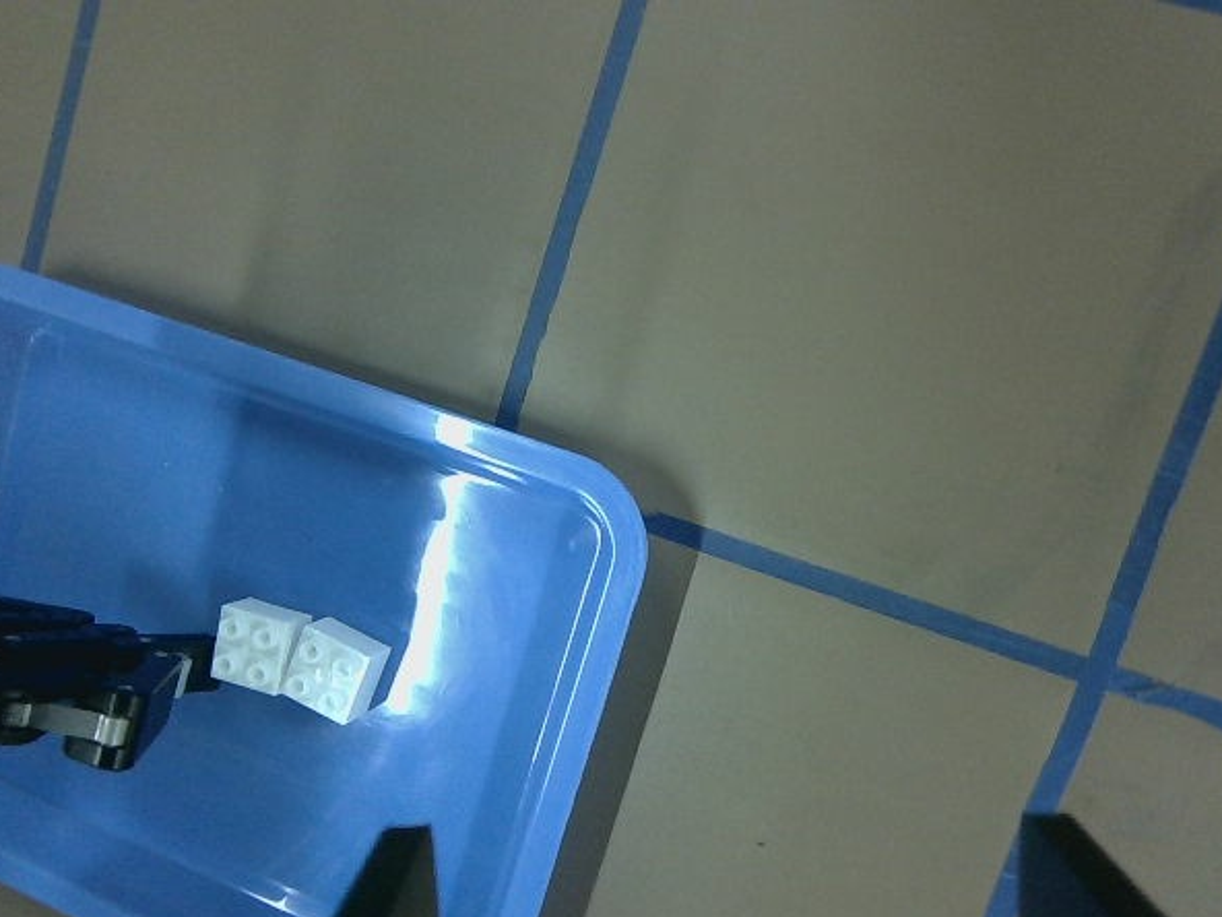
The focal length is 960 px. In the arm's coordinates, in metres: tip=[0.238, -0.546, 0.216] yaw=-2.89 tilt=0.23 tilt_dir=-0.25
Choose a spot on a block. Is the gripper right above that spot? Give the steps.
Block: pixel (259, 630)
Where the gripper would land: (799, 641)
Offset right in the picture ≈ -0.220 m
Offset up in the picture ≈ 0.006 m
Picture right, in the arm's axes = (cos(yaw), sin(yaw)) = (cos(-2.89), sin(-2.89)) = (-0.969, -0.249)
Picture up, in the arm's axes = (-sin(yaw), cos(yaw)) = (0.249, -0.969)
Move = offset right × picture right + offset up × picture up = -0.220 × (-0.969, -0.249) + 0.006 × (0.249, -0.969) = (0.215, 0.049) m
Target = tip + move = (0.238, -0.546) + (0.215, 0.049) = (0.453, -0.497) m
Length of the move = √(0.215² + 0.049²) = 0.221 m
Lined up (within 0.02 m)? 0.221 ≥ 0.02, so no
